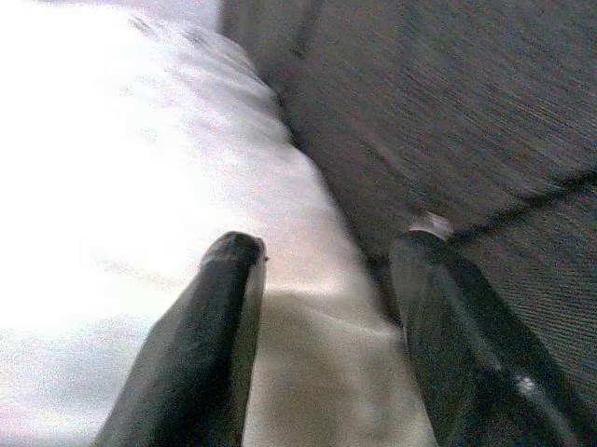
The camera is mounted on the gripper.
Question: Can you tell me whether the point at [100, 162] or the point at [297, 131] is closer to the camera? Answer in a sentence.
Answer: The point at [100, 162] is closer.

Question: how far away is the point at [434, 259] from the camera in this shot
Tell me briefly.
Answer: Around 7.8 cm.

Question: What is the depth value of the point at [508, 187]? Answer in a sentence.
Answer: I'd estimate 13.0 cm.

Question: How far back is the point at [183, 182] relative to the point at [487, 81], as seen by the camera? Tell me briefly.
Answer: Close to 2.5 cm.

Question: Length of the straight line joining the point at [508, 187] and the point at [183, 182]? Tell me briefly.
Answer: Estimated: 12.5 cm.

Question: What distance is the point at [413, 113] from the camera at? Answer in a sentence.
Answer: The point at [413, 113] sits about 17.4 cm away.

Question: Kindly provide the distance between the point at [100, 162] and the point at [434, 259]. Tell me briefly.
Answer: About 13.1 cm, straight-line.

